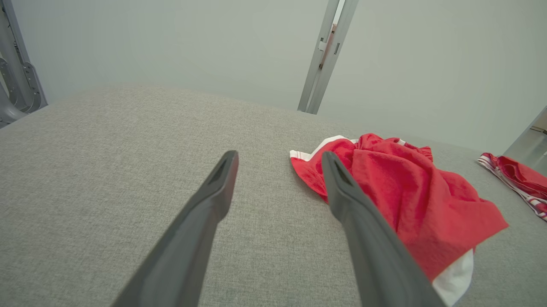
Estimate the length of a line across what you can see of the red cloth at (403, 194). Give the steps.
Actual size ≈ 17.7 cm
Edges: (333, 141), (473, 247)
Apparent size = √((473 − 333)² + (247 − 141)²) = 176 px
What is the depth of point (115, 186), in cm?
20.9
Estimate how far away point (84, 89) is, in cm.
39.0
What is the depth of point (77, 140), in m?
0.25
